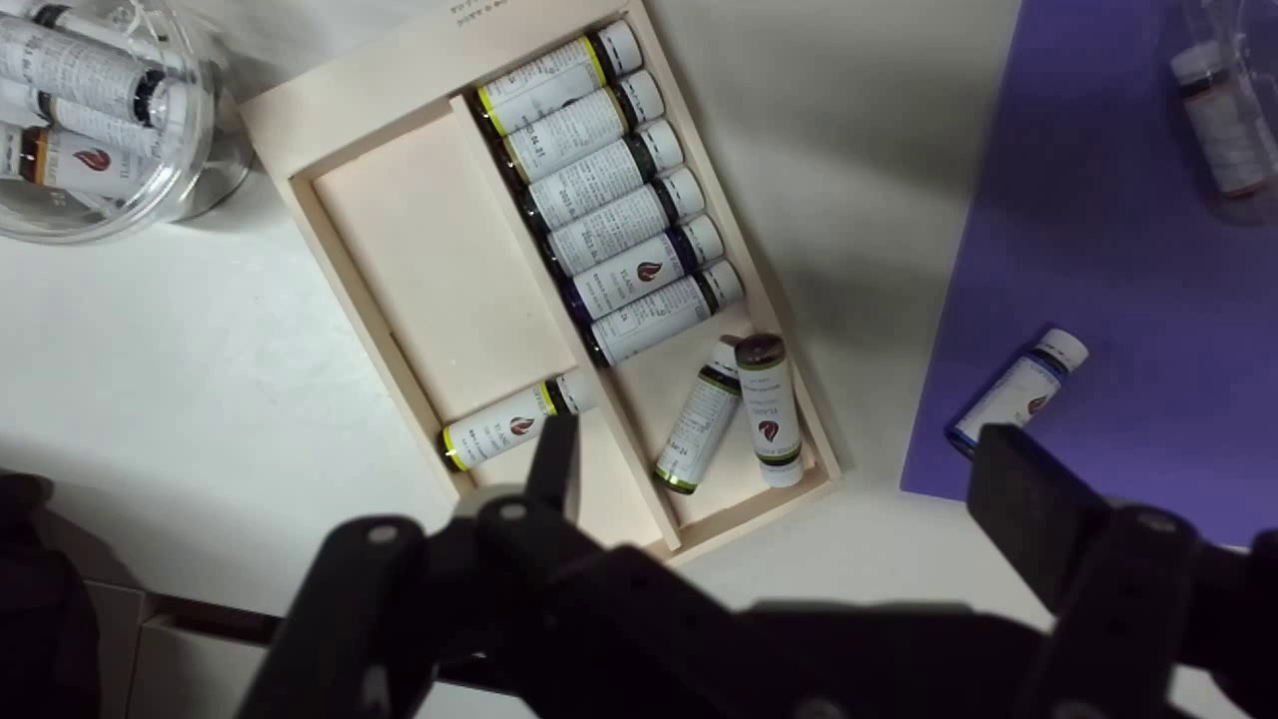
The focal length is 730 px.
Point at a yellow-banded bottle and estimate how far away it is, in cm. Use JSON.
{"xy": [504, 427], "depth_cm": 35.5}
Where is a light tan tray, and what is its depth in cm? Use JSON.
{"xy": [428, 250], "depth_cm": 36.0}
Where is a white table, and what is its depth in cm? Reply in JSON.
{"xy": [220, 389], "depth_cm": 36.8}
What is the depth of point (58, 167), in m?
0.308
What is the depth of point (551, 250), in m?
0.346
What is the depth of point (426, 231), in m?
0.359
